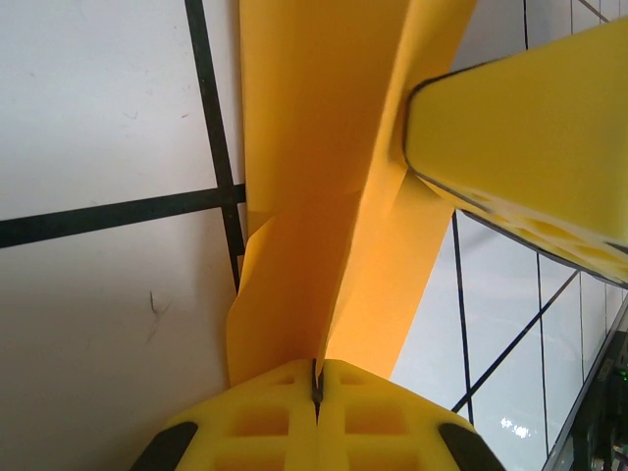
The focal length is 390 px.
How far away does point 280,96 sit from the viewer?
0.083 meters

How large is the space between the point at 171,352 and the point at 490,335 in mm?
154

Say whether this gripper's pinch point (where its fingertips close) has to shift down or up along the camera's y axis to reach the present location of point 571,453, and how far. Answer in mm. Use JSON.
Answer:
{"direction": "down", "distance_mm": 130}

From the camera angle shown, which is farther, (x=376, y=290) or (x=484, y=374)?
(x=484, y=374)

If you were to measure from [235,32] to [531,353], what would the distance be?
0.229 metres

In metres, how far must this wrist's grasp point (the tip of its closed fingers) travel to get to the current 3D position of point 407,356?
0.049

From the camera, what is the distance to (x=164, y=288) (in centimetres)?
7.3

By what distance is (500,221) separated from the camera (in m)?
0.088

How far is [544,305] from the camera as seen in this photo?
23.8cm

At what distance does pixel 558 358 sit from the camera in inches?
10.35

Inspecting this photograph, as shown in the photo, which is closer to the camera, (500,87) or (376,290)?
(500,87)

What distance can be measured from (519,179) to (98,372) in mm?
77

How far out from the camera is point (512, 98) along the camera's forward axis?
0.062m

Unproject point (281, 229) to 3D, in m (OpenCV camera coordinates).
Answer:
(-0.007, -0.002, 0.087)

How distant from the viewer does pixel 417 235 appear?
0.380 feet

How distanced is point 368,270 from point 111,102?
7.1 centimetres

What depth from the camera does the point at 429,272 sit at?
124mm

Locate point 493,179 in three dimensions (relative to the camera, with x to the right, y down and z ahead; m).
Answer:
(0.030, -0.010, 0.065)

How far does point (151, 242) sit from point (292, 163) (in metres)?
0.034

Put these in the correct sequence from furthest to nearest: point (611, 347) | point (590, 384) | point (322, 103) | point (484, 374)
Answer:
point (611, 347) > point (590, 384) > point (484, 374) > point (322, 103)

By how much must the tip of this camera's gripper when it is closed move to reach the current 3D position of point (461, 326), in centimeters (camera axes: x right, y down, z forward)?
(6.0, 0.2, 6.5)

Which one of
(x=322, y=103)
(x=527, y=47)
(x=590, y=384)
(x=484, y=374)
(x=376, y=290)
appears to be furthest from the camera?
(x=590, y=384)

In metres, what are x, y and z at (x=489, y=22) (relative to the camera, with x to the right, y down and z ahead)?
(0.080, -0.098, 0.174)

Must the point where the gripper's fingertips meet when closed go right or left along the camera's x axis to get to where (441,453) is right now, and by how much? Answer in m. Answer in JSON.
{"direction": "right", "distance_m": 0.017}

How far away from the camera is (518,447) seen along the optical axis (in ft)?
0.691

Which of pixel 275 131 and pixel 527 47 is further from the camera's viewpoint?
pixel 527 47
